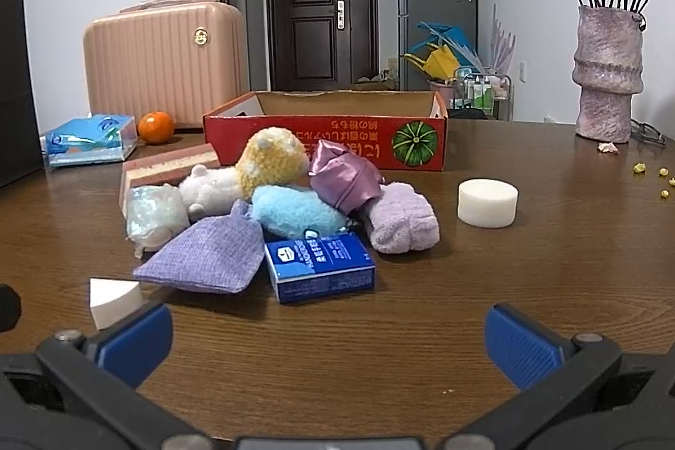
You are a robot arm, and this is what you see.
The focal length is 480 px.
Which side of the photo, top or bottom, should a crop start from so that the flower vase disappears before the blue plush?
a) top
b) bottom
a
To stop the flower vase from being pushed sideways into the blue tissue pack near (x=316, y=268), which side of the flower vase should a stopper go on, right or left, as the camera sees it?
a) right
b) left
b
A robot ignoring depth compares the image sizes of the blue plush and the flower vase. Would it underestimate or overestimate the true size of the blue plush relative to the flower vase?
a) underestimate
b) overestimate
b
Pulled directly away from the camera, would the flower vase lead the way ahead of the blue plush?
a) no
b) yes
b
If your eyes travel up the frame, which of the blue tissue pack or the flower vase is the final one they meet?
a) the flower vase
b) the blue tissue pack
a
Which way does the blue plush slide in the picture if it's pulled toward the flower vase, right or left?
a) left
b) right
b
